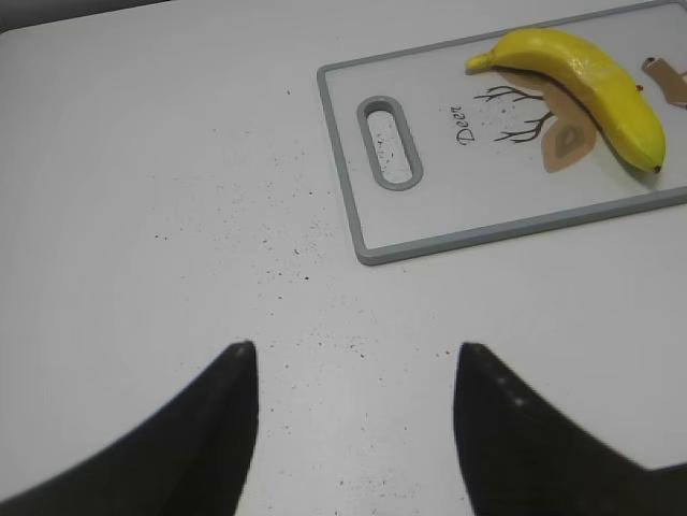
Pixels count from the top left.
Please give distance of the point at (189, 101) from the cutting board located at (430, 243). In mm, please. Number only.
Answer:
280
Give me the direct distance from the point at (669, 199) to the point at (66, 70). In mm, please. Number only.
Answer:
570
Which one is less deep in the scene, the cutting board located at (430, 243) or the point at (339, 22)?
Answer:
cutting board located at (430, 243)
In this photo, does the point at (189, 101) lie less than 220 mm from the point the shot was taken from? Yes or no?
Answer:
no
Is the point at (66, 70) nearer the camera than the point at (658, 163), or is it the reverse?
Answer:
point at (658, 163)
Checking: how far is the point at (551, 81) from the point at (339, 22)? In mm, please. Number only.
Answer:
224
